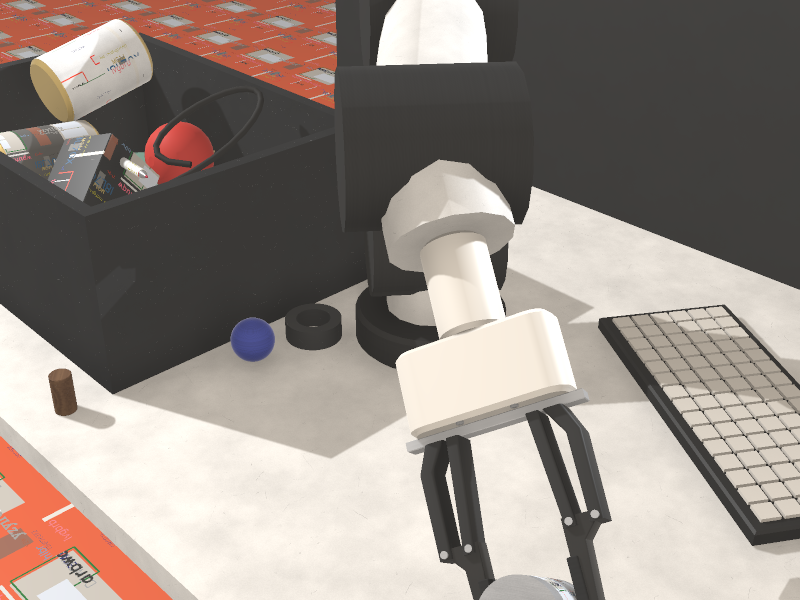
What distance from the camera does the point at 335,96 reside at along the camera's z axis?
27.63 inches

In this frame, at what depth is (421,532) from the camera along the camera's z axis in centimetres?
77.3

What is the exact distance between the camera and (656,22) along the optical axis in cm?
118.3

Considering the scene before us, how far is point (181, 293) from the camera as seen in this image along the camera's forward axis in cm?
92.9

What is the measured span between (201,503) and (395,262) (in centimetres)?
25.9

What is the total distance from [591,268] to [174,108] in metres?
0.52

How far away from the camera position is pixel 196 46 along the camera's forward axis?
13.319 feet

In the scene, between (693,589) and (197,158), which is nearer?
(693,589)

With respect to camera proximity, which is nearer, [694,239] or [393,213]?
[393,213]

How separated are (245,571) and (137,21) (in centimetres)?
396.3

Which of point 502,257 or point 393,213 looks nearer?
point 393,213

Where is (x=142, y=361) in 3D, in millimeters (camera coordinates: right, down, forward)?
(-224, 54, 927)

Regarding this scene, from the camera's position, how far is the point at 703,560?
75.0 centimetres

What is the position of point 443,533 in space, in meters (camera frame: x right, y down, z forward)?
(0.025, 0.133, 0.608)

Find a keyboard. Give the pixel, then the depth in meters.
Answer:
[722, 409], 0.877 meters

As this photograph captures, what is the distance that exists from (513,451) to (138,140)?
0.68 metres

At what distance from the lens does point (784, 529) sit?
760 mm

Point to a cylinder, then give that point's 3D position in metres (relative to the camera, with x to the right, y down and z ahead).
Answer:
(63, 392), at (-0.278, 0.076, 0.878)

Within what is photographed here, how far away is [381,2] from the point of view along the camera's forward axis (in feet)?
2.66
